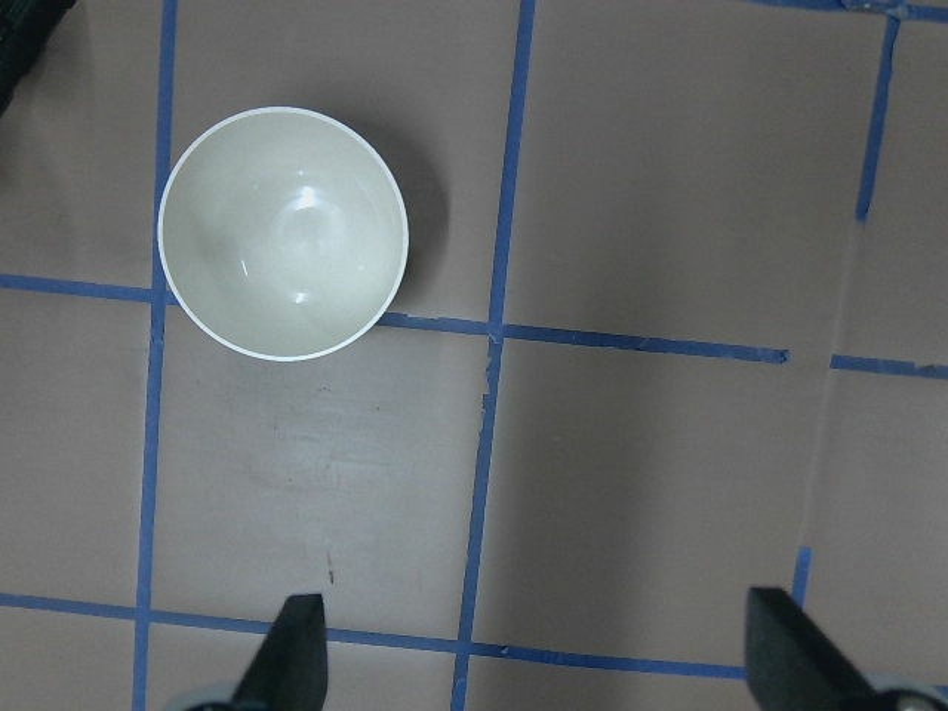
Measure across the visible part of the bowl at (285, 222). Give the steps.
Real size: about 15.2 cm
Edge pixels: (227, 345), (339, 121)
Size in the image = sqrt((339 - 227)^2 + (345 - 121)^2) = 250 px
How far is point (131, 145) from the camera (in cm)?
47.2
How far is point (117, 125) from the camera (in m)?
0.470
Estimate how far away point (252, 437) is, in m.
0.493
